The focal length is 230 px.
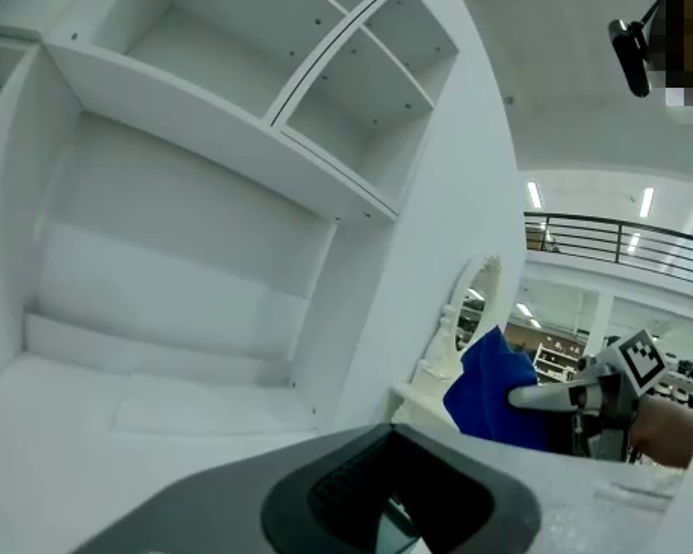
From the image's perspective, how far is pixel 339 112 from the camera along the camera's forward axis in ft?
1.99

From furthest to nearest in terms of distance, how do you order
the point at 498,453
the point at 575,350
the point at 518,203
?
the point at 575,350 → the point at 518,203 → the point at 498,453

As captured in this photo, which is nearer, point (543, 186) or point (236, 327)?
point (236, 327)

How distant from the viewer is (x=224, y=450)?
1.038 feet

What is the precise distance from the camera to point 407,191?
47.3cm

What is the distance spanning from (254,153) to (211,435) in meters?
0.51

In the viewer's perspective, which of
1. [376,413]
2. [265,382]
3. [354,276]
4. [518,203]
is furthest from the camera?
[518,203]

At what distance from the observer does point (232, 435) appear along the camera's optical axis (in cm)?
35.9

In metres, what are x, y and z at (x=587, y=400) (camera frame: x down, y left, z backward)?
(0.114, -0.230, -0.124)

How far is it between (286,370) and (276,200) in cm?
46.2

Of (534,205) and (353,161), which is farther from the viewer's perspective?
(534,205)

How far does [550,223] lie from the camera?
10.098 feet

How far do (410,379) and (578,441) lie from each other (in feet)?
3.06

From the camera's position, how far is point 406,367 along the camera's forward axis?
3.178ft

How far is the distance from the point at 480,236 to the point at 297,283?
3.449ft

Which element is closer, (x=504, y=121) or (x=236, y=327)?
(x=236, y=327)

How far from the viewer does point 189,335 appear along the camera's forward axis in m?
0.50

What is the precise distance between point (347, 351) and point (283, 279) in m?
0.28

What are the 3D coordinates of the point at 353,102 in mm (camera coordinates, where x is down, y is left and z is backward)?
(-485, -2, -570)

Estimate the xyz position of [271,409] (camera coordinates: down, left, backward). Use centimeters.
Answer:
(30.2, 18.5, -47.8)

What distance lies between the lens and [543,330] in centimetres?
418.5

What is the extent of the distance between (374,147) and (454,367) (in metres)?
1.10

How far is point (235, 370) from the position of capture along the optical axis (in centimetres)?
54.6
